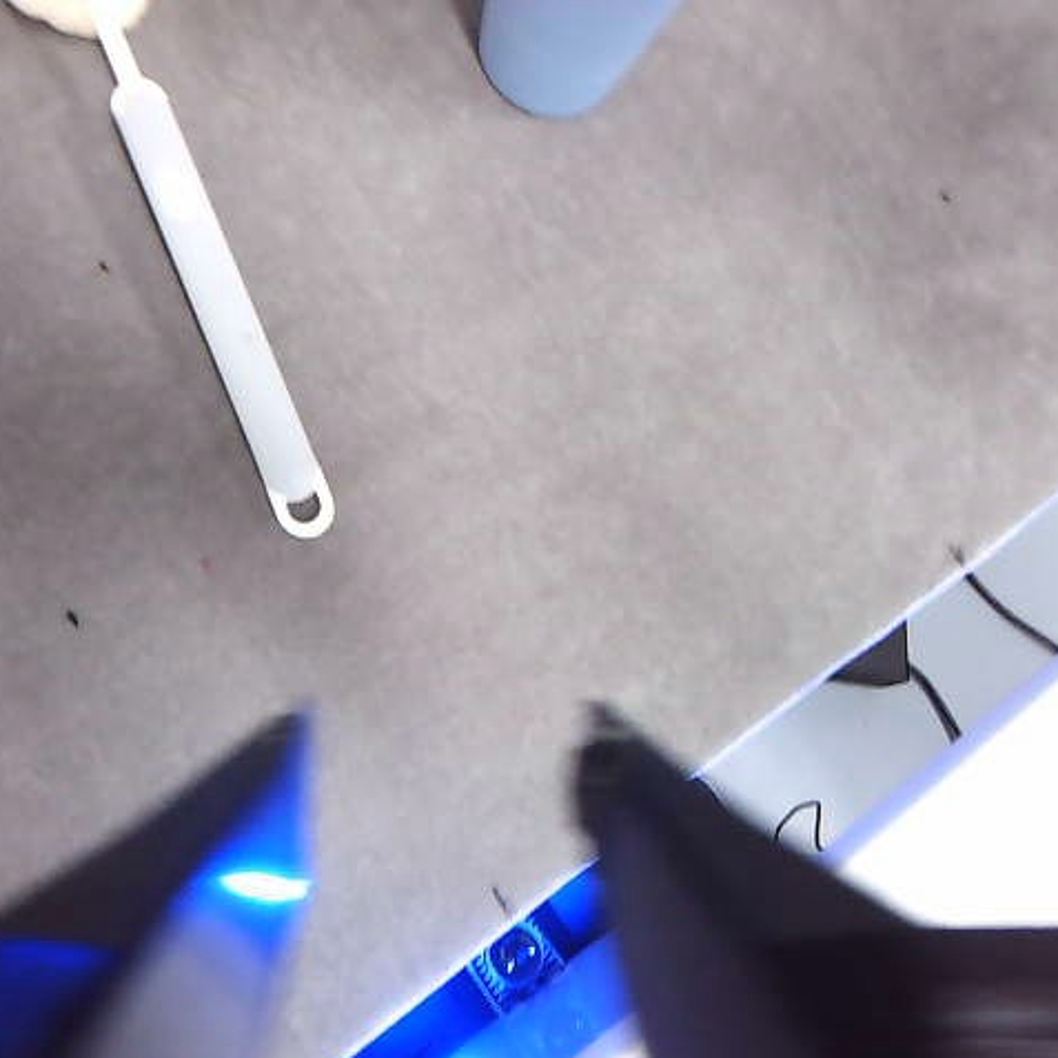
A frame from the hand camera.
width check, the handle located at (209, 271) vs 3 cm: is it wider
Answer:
no
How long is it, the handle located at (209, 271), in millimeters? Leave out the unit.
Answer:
170
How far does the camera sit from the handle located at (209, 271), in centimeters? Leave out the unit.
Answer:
34.0
